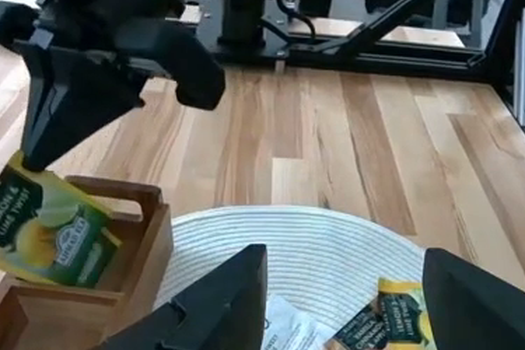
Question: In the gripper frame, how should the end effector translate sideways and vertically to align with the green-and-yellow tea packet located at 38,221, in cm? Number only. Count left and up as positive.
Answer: 18.1, -5.7

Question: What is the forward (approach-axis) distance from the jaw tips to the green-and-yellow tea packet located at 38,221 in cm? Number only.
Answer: 15.7

